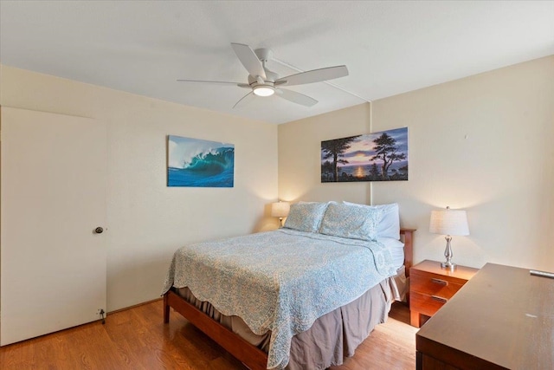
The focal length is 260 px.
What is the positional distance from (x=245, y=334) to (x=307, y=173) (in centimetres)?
274

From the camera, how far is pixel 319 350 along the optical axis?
175cm

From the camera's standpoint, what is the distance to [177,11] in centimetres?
167

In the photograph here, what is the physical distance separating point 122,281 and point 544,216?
4.19 m

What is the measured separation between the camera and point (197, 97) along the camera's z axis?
3.21 metres

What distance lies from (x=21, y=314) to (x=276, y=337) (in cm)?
240

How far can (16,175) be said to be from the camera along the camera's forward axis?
2.28 m

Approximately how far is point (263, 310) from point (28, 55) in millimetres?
2786

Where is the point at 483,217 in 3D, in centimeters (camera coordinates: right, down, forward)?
(201, 32, 254)

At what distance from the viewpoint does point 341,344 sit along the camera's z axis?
1.89m

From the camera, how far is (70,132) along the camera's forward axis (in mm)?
2551

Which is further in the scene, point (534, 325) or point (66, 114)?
point (66, 114)

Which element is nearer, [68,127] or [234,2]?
[234,2]

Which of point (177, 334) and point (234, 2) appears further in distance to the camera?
point (177, 334)

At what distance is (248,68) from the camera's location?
192cm

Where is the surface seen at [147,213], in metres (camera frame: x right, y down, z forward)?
(-1.56, 0.35, 3.16)

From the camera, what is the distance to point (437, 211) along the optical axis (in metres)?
2.55

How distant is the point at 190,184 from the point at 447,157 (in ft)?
10.1

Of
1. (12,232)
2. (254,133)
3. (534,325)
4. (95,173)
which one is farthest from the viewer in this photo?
(254,133)

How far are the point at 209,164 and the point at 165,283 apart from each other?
169cm

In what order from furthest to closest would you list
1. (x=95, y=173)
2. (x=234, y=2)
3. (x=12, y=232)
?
(x=95, y=173) → (x=12, y=232) → (x=234, y=2)

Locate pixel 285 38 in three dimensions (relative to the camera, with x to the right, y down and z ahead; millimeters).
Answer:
(62, -1099, 1962)

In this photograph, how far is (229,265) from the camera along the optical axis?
200cm
